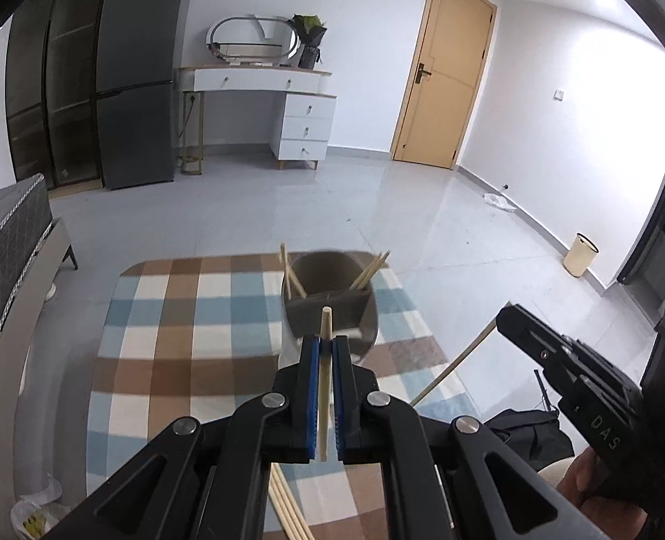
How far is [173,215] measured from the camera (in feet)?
4.109

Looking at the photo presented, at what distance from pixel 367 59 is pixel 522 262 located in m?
1.948

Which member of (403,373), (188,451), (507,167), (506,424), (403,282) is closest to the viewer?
(188,451)

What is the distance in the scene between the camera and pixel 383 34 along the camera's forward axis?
5.695 ft

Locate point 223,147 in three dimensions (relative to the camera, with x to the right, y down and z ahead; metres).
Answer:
(-0.845, -0.960, 1.968)

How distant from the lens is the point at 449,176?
2.710 meters

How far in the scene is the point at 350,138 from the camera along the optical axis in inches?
92.60

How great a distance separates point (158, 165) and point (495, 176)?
297.9 centimetres

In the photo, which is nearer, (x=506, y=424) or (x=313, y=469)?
(x=313, y=469)

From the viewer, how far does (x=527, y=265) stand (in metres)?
1.571

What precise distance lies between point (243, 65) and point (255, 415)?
1.788 meters

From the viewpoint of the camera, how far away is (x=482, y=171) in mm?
2663

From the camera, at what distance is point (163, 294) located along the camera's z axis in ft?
1.483

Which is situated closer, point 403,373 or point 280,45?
point 403,373

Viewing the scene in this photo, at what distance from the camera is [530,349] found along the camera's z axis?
0.124 metres

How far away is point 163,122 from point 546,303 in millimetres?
2422

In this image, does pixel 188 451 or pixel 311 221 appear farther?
pixel 311 221

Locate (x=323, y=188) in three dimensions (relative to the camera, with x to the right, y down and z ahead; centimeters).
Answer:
(-5.5, -51.5, 176.3)

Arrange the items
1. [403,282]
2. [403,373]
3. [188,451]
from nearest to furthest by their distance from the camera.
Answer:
[188,451] < [403,373] < [403,282]

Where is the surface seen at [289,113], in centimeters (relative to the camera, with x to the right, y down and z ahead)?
(-26.1, -98.8, 158.8)

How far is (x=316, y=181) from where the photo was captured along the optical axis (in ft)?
6.043

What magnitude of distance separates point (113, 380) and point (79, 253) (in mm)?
1053

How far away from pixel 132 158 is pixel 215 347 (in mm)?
1566
